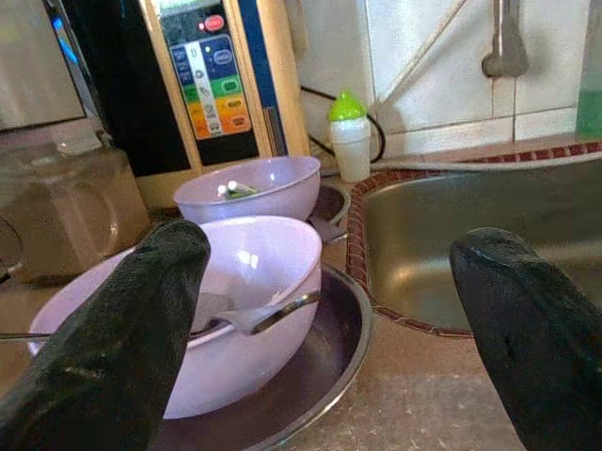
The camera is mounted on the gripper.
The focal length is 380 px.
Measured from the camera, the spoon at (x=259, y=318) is 14 cm away.
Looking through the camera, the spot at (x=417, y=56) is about 52 cm away.
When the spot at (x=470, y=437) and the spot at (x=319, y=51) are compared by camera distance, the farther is the spot at (x=319, y=51).
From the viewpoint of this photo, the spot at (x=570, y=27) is 50 cm away.
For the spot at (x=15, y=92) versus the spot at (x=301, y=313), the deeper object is the spot at (x=15, y=92).
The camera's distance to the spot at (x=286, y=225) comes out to 24 cm.
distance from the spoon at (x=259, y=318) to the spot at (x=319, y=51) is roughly 49 cm
